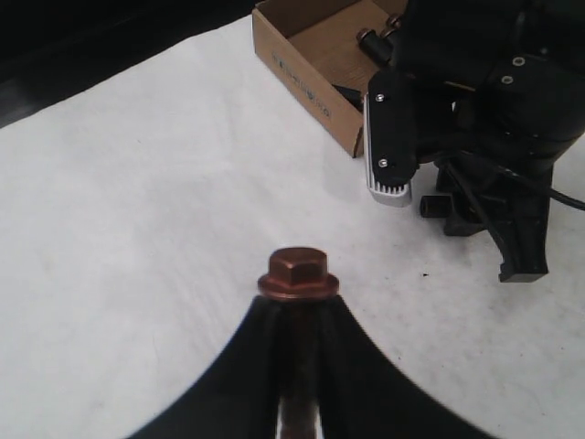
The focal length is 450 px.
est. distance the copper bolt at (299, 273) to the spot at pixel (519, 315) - 0.282 m
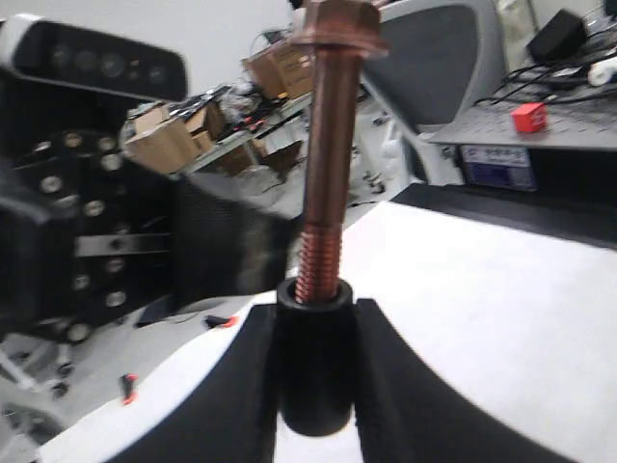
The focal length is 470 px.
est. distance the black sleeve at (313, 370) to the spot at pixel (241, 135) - 2.488 m
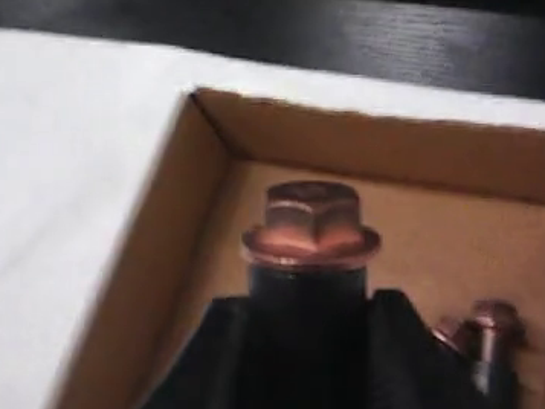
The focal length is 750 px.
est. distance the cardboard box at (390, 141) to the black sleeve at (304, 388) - 0.182 m
